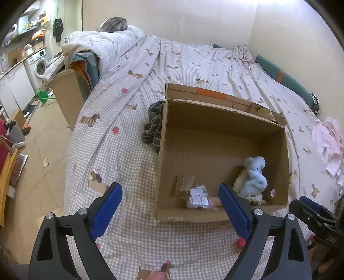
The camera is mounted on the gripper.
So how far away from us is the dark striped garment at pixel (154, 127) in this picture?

about 31.6 centimetres

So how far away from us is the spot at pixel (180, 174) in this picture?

about 27.9 centimetres

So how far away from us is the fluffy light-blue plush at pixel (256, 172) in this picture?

about 22.3 centimetres

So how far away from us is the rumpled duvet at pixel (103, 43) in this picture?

about 36.9 centimetres

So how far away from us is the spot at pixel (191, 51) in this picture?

about 87.0 centimetres

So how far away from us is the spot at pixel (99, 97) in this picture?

about 39.0 centimetres

